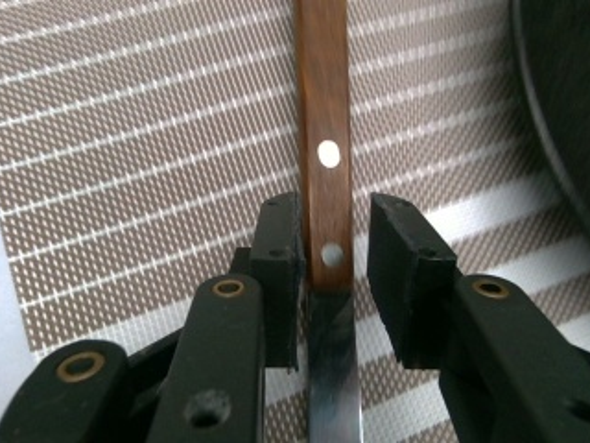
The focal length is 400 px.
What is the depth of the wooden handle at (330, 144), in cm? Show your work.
Actual size ≈ 1.2 cm
Endpoints: (301, 146), (349, 144)
Size in pixels = √((349 − 301)² + (146 − 144)²) = 48 px
Depth = focal length × actual size / size in pixels = 400 × 1.2 / 48 = 10.0 cm
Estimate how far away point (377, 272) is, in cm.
9.2
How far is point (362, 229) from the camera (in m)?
0.119
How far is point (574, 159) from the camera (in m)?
0.110
